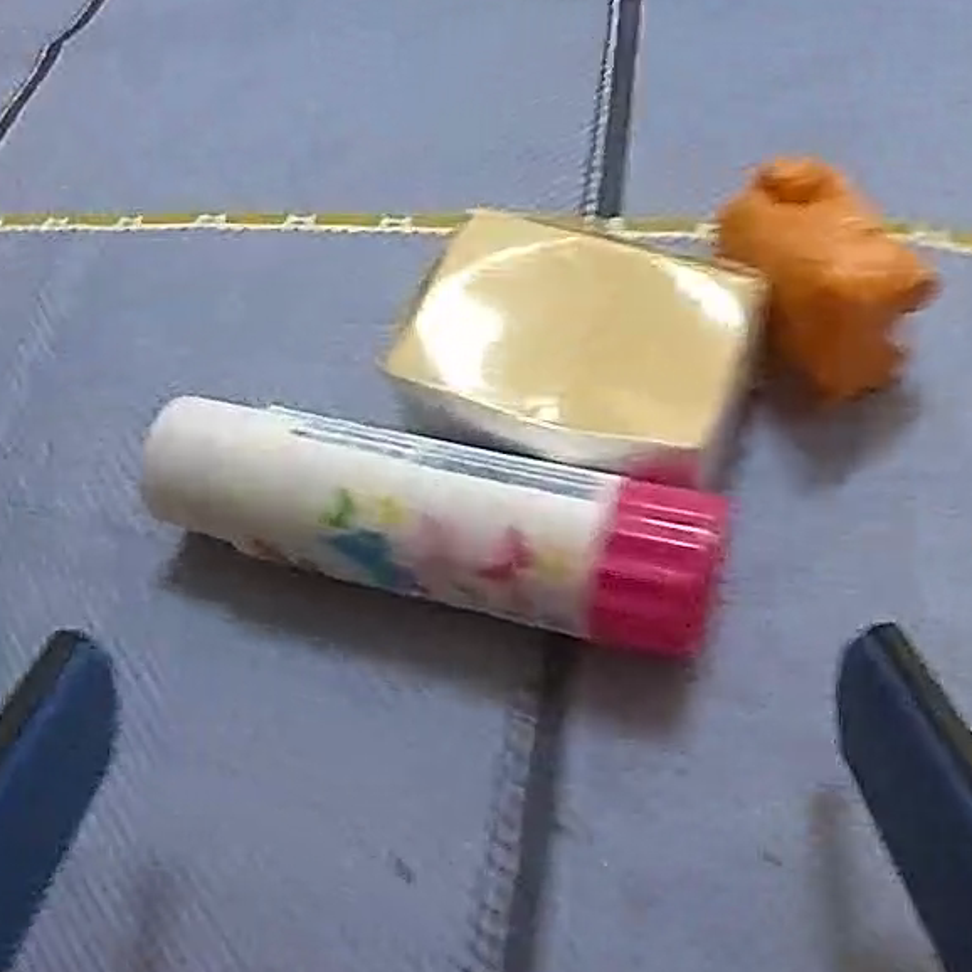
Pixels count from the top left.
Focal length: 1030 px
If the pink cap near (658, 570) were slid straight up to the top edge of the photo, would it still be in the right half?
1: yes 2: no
1
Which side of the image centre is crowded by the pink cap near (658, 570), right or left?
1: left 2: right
2
